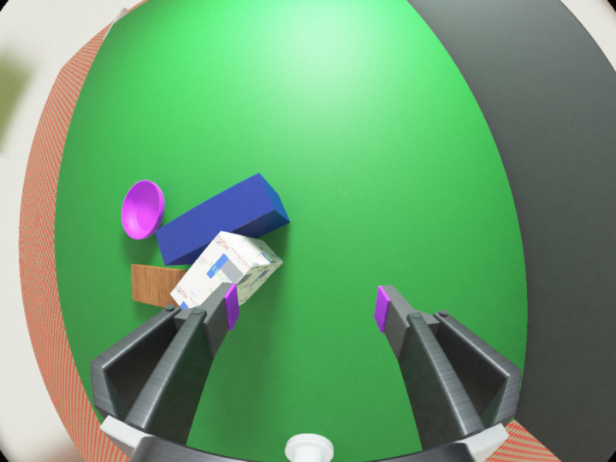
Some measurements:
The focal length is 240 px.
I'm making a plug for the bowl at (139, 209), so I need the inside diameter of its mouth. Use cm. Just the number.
10.7
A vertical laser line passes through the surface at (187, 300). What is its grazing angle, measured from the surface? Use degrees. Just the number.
90
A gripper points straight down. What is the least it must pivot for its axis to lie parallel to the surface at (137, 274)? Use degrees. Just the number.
90
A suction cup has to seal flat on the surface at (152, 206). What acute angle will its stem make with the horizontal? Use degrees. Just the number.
90
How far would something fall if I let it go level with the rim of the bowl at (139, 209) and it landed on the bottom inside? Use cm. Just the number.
2.8
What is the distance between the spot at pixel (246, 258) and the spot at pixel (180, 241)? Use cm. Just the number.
11.3
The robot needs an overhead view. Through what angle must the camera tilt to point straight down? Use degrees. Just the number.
8
